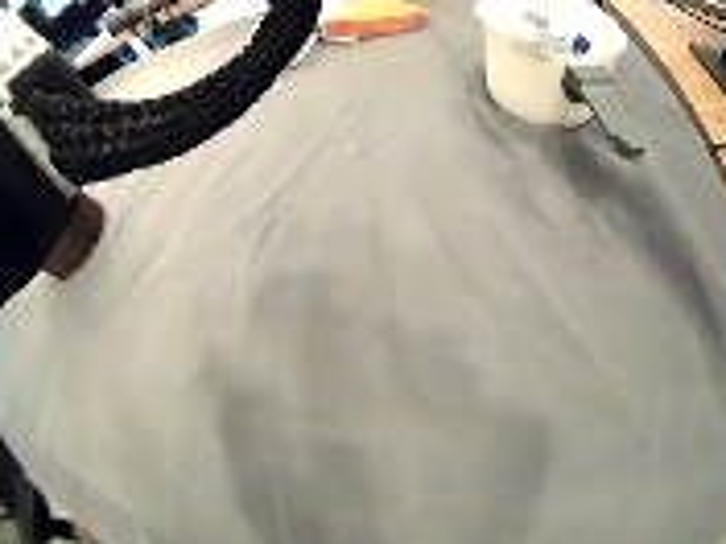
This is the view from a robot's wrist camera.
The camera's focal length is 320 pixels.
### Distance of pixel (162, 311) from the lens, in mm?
236 mm

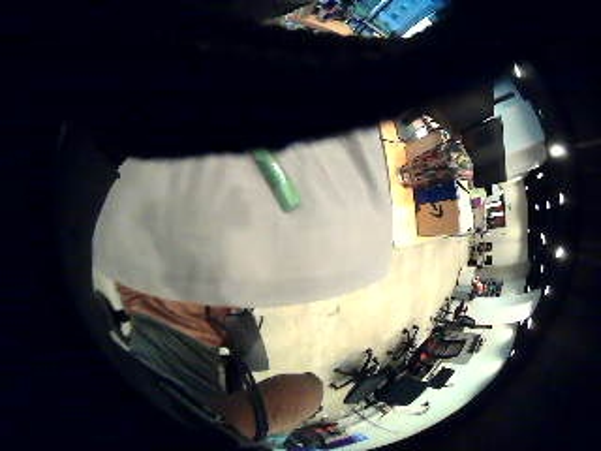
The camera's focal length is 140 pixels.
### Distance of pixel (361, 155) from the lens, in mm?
326 mm

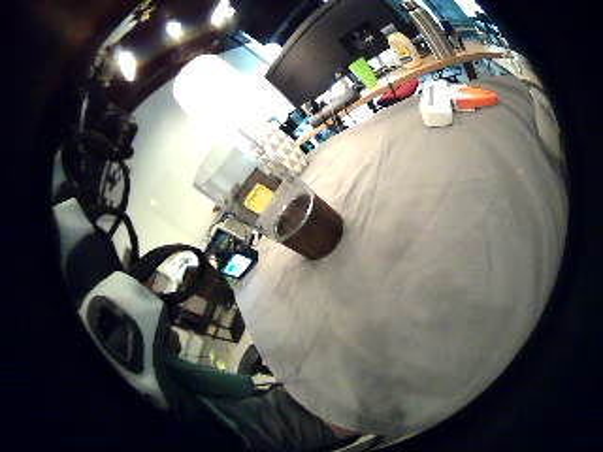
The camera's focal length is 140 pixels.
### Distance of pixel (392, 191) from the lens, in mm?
264 mm

